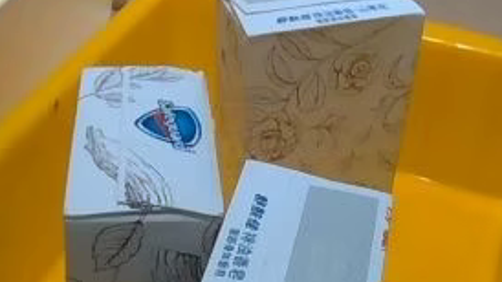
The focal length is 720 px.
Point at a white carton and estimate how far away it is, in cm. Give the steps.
Position in the image: (143, 204)
Edge pixels: (65, 220), (218, 220)
Apparent span = 218 - 65 = 153 px
Actual span ≈ 3.4 cm
Depth = focal length · actual span / apparent span = 720 · 3.4 / 153 = 16.0 cm
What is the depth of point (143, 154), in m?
0.169
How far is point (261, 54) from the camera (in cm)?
21.8
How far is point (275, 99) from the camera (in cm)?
23.1
